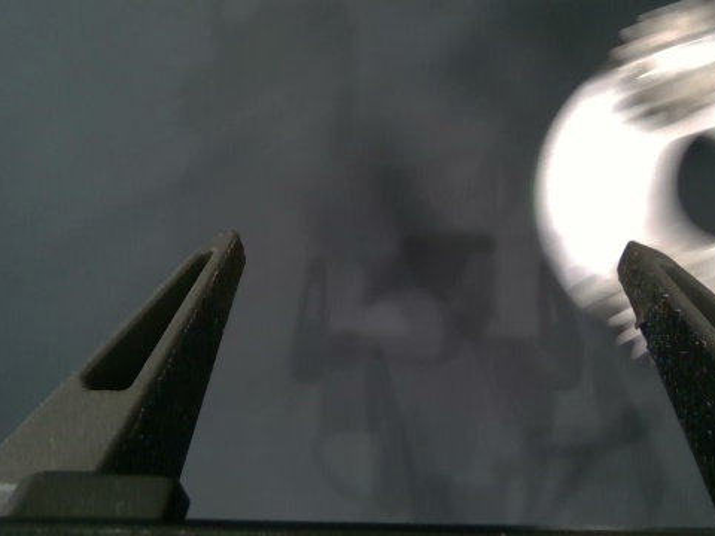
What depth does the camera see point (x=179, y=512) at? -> 2.5 inches
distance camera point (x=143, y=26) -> 9.2 inches
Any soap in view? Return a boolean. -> False
